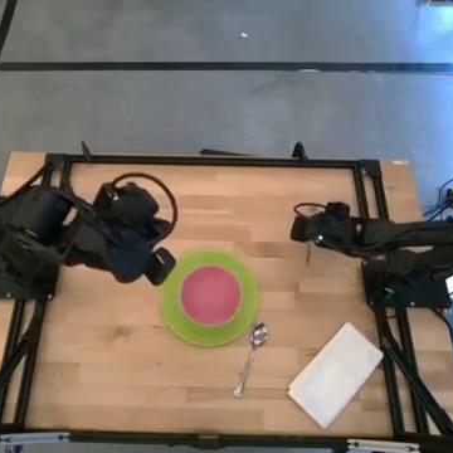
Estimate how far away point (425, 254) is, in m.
0.870
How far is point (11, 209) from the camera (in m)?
0.500
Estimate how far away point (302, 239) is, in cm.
99.2
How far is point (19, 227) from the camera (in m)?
0.472
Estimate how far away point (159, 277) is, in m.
0.586
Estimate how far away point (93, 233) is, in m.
0.481
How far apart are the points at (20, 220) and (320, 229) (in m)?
0.617
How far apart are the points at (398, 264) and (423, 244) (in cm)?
13.0
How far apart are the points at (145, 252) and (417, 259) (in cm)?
62.7
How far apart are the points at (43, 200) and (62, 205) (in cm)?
2.4
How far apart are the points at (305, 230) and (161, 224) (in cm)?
44.6
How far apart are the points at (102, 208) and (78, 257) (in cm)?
15.3
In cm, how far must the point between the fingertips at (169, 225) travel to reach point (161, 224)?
2.1
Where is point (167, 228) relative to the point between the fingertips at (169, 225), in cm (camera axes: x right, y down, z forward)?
0.0, 0.4, -2.1
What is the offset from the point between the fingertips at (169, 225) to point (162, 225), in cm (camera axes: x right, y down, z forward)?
-0.8, 0.0, -2.7
